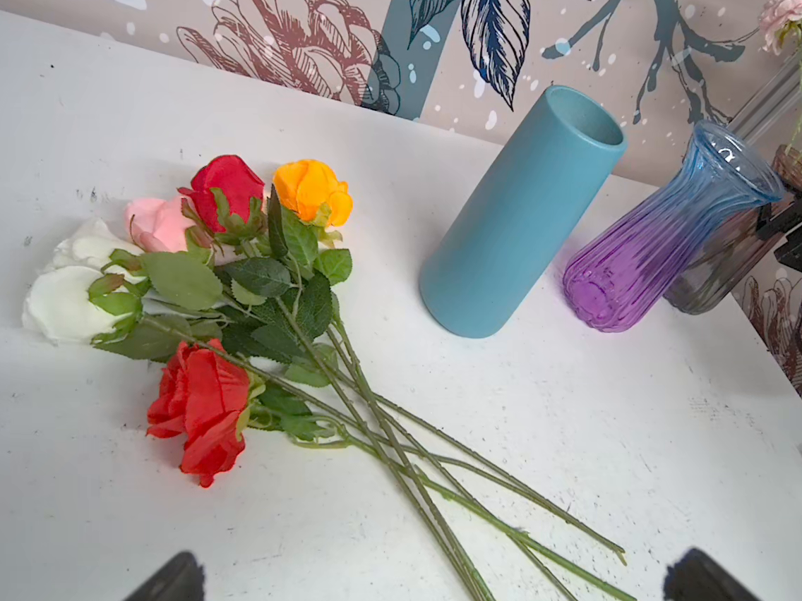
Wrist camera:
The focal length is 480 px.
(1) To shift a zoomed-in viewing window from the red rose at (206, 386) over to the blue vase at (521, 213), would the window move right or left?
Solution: right
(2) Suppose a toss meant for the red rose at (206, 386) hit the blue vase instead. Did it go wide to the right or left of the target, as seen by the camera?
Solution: right
